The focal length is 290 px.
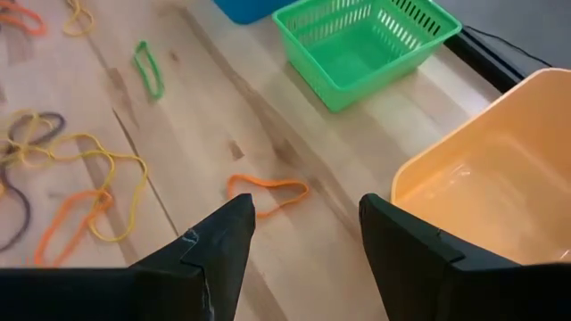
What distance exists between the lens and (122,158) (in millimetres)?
276

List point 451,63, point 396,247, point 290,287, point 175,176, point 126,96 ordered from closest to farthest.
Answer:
1. point 396,247
2. point 290,287
3. point 175,176
4. point 126,96
5. point 451,63

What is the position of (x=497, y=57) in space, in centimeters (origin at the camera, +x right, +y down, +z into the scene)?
(23.3, -10.9, 31.4)

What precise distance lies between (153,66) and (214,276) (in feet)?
1.044

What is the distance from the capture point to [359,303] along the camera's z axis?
0.226 meters

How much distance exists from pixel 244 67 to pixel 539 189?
0.312 m

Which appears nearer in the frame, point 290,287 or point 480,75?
point 290,287

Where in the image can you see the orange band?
(266,189)

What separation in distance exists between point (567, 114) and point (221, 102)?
1.016 feet

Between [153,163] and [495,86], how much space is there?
368 millimetres

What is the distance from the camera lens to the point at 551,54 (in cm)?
145.2

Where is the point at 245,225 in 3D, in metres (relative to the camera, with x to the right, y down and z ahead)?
(-0.012, 0.021, 0.090)

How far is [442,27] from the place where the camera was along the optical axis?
0.945ft

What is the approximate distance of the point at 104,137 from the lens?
285 mm

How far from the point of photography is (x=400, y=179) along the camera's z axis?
19.9 cm

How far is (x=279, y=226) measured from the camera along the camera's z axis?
0.821ft

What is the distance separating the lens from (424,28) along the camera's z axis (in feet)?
1.002

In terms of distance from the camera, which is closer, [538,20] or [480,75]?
[480,75]
